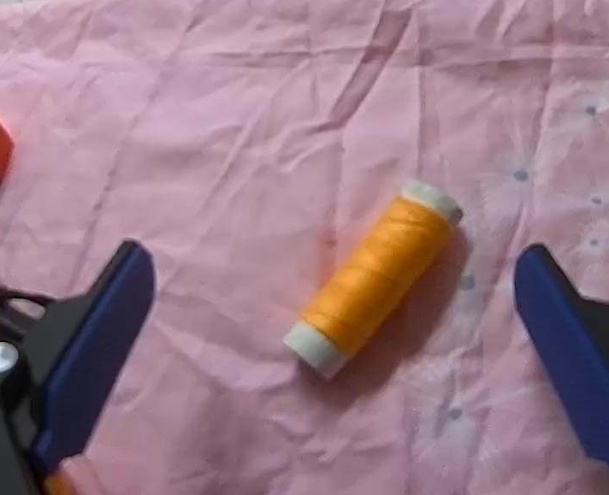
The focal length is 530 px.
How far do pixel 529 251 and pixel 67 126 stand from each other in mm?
184

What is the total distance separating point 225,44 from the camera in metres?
0.206

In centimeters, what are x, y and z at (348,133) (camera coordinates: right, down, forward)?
(1.5, -3.8, 17.2)

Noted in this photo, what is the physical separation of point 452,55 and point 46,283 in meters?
0.166

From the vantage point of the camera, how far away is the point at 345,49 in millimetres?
189

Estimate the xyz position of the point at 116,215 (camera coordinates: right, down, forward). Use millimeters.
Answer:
(-65, -9, 175)

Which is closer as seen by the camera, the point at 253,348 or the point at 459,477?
the point at 459,477

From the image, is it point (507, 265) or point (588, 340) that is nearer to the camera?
point (588, 340)

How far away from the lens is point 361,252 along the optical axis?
0.451 ft

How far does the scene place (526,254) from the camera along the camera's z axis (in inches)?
4.29

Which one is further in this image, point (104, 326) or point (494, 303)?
point (494, 303)

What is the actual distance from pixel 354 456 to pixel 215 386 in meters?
0.041

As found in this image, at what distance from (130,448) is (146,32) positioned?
0.180 metres

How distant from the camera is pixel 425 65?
179 millimetres

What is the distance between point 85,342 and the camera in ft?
0.277

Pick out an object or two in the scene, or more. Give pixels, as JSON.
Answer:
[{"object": "orange thread spool", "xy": [381, 277]}]

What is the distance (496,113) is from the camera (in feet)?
0.540

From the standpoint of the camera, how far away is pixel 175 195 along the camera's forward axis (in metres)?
0.174
